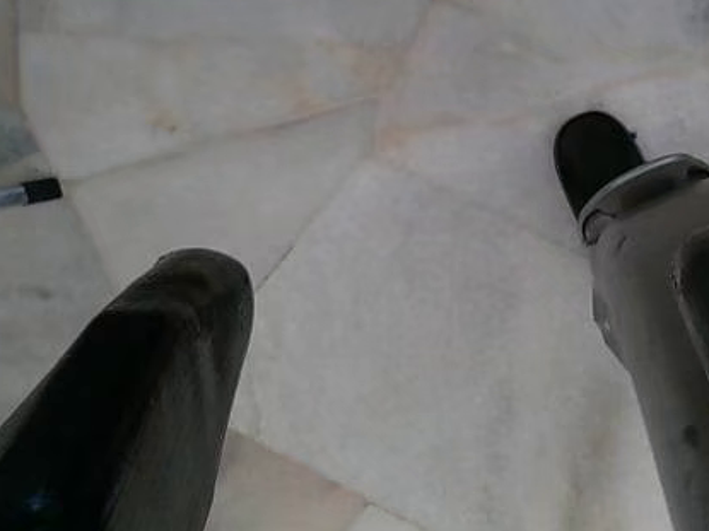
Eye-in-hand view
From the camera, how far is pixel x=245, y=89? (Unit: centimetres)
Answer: Looks like 63.9 cm.
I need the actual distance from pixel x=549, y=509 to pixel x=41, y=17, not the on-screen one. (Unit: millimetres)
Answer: My estimate is 674 mm.
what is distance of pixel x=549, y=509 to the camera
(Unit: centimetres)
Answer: 64.5 cm, roughly.
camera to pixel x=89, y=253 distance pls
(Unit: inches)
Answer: Estimated at 28.3 in.
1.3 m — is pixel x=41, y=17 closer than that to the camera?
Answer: Yes
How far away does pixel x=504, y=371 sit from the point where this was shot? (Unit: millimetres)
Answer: Close to 630 mm.
